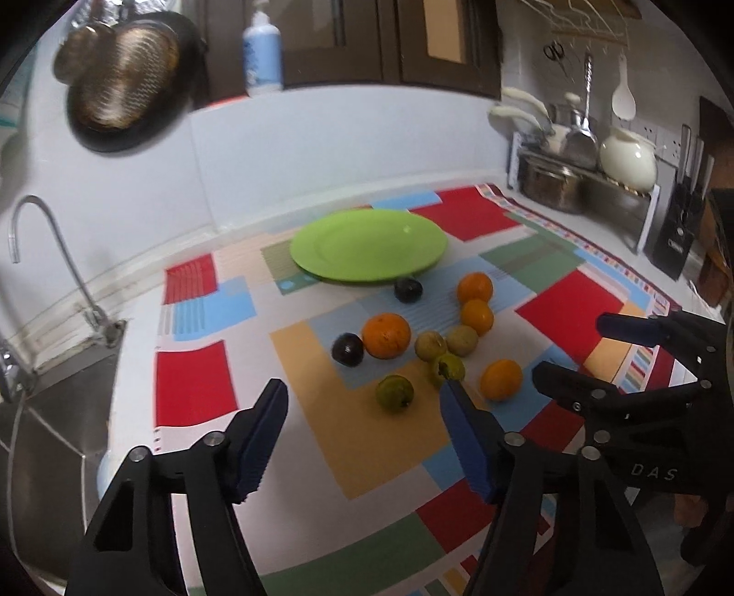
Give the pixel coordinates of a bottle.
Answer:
(261,50)

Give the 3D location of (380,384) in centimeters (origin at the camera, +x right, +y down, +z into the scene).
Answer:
(1.3, 5.5, 20.4)

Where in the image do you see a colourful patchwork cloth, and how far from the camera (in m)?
(298,366), 0.246 m

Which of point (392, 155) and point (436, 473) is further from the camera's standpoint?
point (392, 155)

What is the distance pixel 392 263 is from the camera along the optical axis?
0.361m

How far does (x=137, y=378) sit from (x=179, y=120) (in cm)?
35.4

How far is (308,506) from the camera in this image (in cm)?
15.1

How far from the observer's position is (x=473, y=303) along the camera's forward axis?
25.8 cm

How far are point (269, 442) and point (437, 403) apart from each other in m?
0.153

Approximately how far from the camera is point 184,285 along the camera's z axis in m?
0.354

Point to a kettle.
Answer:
(628, 159)

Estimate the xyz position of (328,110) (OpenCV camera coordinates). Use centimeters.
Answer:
(-5.8, -33.0, 37.6)

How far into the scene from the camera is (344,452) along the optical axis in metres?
0.182

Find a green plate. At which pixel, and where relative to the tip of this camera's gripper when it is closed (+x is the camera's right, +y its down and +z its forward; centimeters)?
(367, 242), offset (0.5, -13.6, 27.8)

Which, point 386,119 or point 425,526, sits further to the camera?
point 386,119

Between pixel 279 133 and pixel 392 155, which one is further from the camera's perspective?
pixel 392 155

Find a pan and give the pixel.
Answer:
[123,82]

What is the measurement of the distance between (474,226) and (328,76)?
39.4 centimetres

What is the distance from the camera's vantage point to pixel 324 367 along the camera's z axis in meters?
0.244

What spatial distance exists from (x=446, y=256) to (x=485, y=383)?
224mm

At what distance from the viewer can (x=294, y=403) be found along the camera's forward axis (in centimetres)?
21.6

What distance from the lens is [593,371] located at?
208mm
